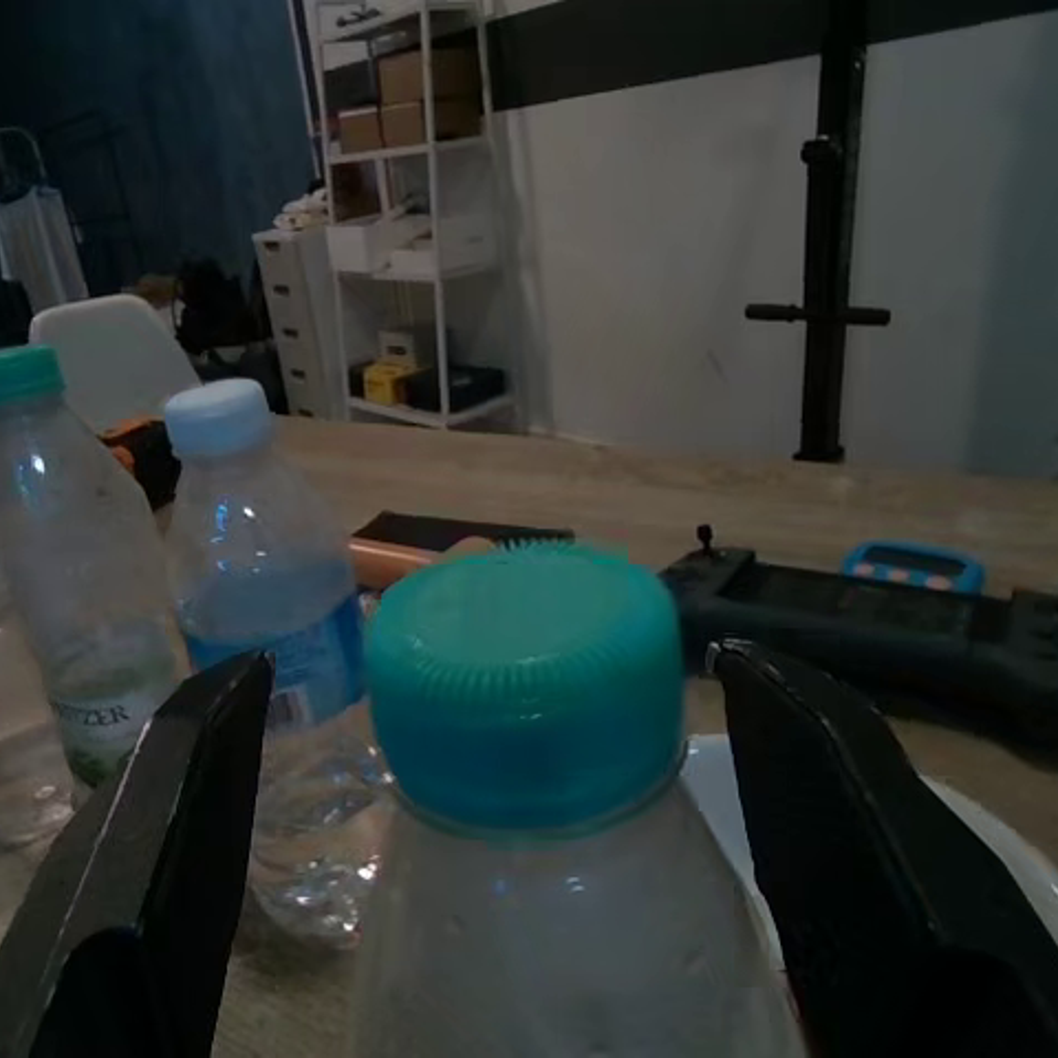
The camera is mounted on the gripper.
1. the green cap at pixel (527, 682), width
3.4 centimetres
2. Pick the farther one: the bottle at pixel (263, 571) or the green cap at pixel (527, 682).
the bottle
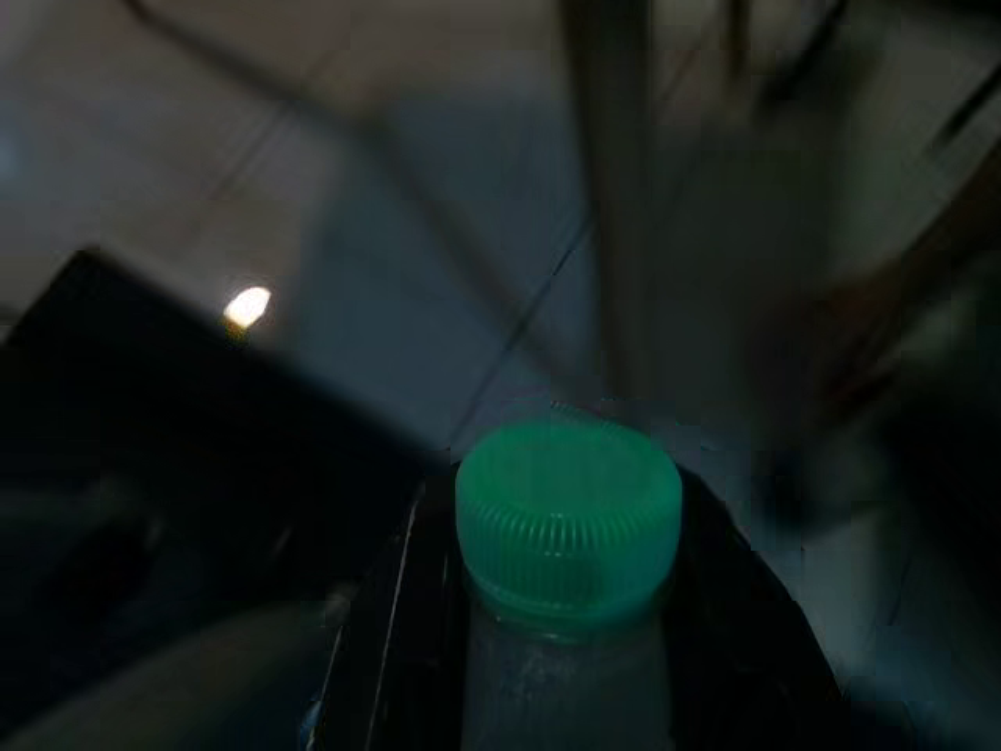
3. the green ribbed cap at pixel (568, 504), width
2.4 centimetres
